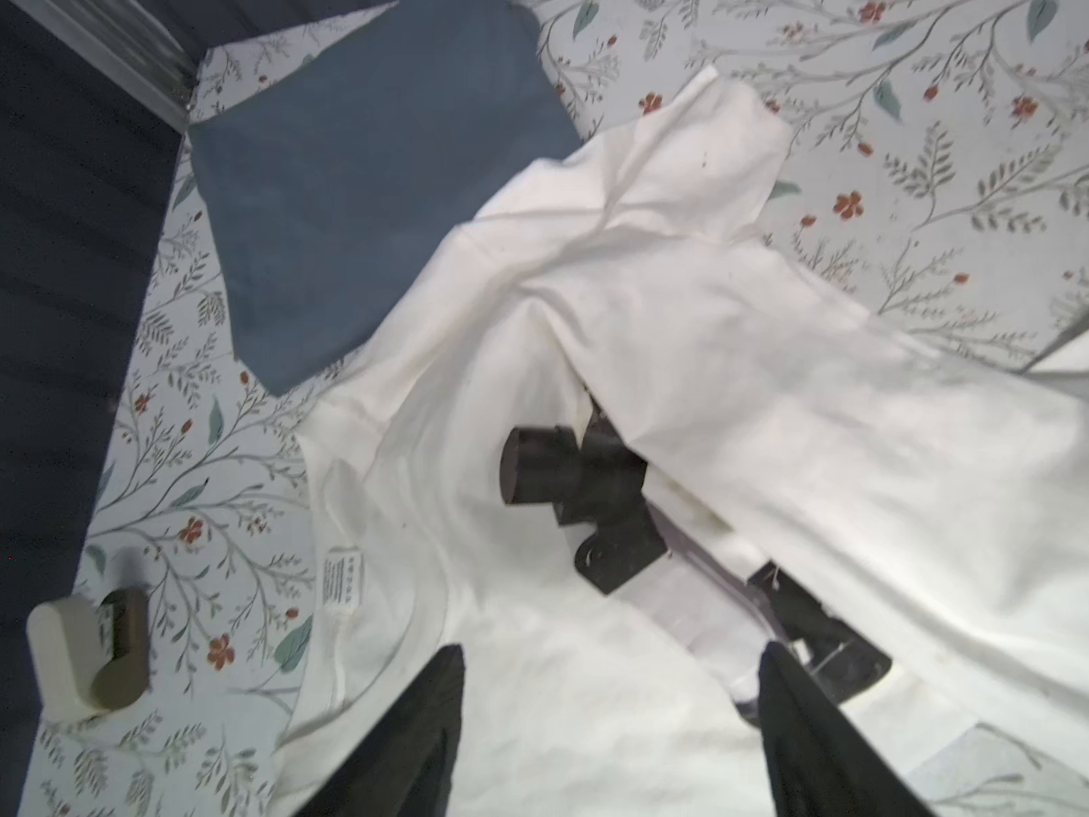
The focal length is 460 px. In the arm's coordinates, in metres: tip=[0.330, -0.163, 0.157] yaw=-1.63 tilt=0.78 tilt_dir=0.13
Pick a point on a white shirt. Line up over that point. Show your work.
White shirt: pixel (768, 438)
Going straight down, the gripper lands at: (652, 611)
Error right in the image ~ 0.060 m
Error up in the image ~ 0.074 m
Image right, in the arm's axes = (cos(yaw), sin(yaw)) = (cos(-1.63), sin(-1.63)) = (-0.059, -0.998)
Image up, in the arm's axes = (-sin(yaw), cos(yaw)) = (0.998, -0.059)
Move = error right * image right + error up * image up = 0.060 * (-0.059, -0.998) + 0.074 * (0.998, -0.059) = (0.070, -0.064) m
Target = tip + move = (0.330, -0.163) + (0.070, -0.064) = (0.400, -0.227) m
Distance to move = sqrt(0.070**2 + (-0.064)**2) = 0.095 m
Lined up to begin with (within 0.02 m)? 0.095 >= 0.02, so no
